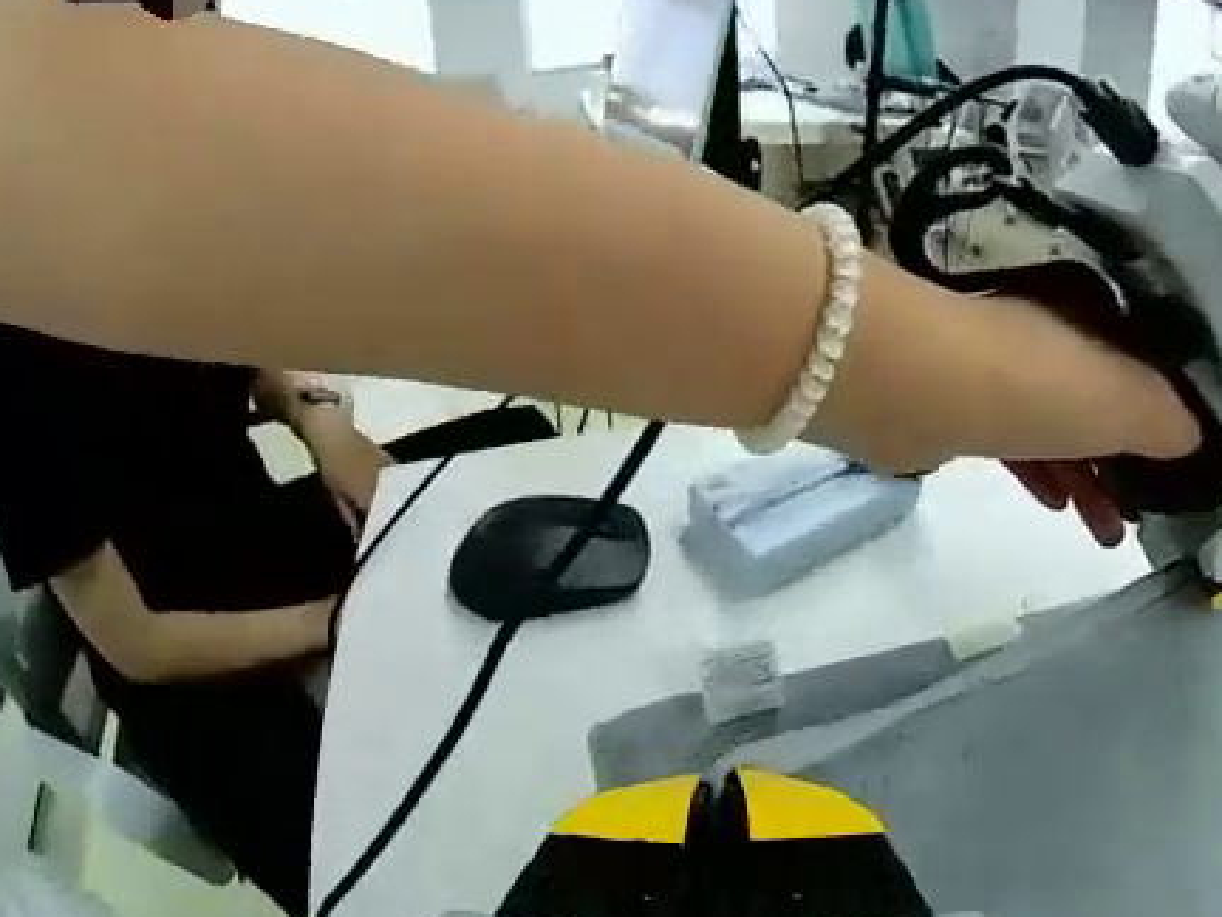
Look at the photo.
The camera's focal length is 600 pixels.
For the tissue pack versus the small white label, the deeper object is the tissue pack.
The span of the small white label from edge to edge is 3 centimeters.
